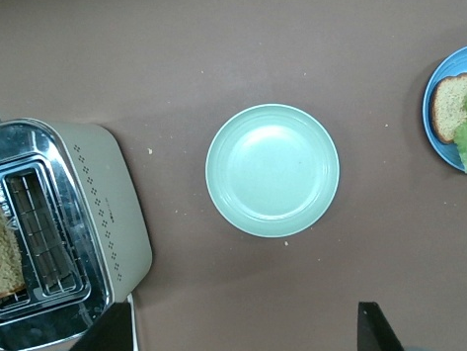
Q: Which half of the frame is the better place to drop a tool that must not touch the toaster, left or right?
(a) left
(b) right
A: b
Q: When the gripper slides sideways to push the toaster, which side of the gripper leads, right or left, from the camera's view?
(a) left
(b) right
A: a
